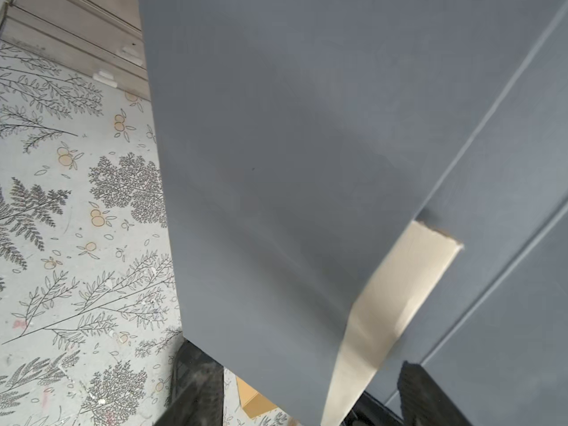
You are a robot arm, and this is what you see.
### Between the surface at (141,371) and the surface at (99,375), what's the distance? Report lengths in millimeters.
Approximately 41 mm.

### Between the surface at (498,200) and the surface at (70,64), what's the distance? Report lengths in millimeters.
Approximately 355 mm.

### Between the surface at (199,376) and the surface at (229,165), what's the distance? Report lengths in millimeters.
Approximately 57 mm.

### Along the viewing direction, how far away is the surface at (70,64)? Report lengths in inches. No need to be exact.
11 in from the camera.

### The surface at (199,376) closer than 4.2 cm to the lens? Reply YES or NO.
NO

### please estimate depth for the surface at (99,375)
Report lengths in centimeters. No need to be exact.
Roughly 31 cm from the viewpoint.

